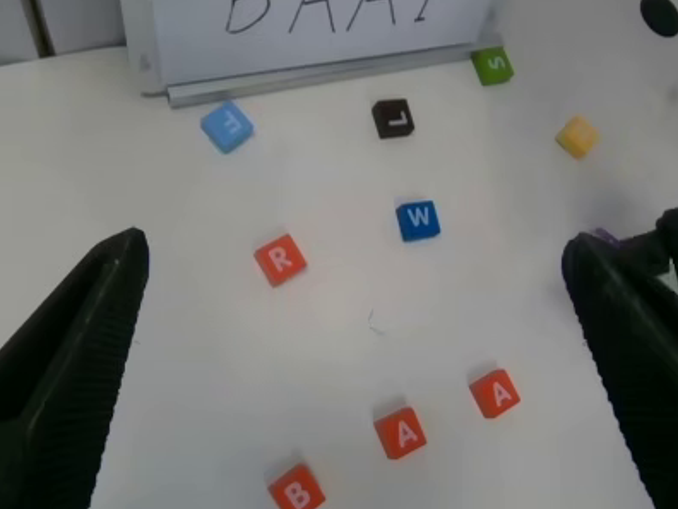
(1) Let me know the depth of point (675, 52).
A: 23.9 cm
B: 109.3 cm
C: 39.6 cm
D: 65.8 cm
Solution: D
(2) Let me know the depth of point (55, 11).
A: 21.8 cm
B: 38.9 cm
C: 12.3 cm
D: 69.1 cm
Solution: B
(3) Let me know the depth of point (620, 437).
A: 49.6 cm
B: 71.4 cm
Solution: A
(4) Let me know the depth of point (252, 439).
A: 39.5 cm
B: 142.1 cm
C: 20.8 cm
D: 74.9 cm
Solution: A
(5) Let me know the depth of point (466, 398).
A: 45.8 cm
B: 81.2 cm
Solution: A
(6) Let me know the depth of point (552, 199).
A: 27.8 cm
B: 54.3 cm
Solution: B
